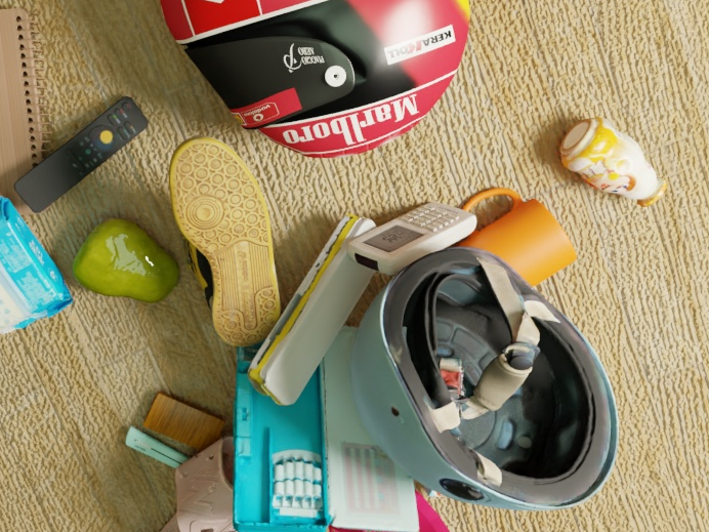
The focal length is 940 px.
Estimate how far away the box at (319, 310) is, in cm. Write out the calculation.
Opposite edges: (373, 221), (264, 394)
Physical span across the view: about 20.7 cm
Apparent span = sqrt((373 - 264)^2 + (394 - 221)^2) = 204 px
Depth = focal length * physical span / apparent span = 940 * 20.7 / 204 = 95.4 cm
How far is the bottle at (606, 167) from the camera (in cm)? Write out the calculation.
Opposite edges: (567, 132), (661, 197)
Physical span across the view: about 11.8 cm
Apparent span = sqrt((661 - 567)^2 + (197 - 132)^2) = 114 px
Depth = focal length * physical span / apparent span = 940 * 11.8 / 114 = 97.3 cm
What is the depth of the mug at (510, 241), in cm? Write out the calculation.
Opposite edges: (463, 202), (572, 262)
Physical span across the view: about 13.1 cm
Apparent span = sqrt((572 - 463)^2 + (262 - 202)^2) = 124 px
Depth = focal length * physical span / apparent span = 940 * 13.1 / 124 = 99.3 cm
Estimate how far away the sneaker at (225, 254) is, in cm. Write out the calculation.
Opposite edges: (190, 138), (263, 339)
Physical span across the view: about 21.2 cm
Apparent span = sqrt((263 - 190)^2 + (339 - 138)^2) = 214 px
Depth = focal length * physical span / apparent span = 940 * 21.2 / 214 = 93.1 cm
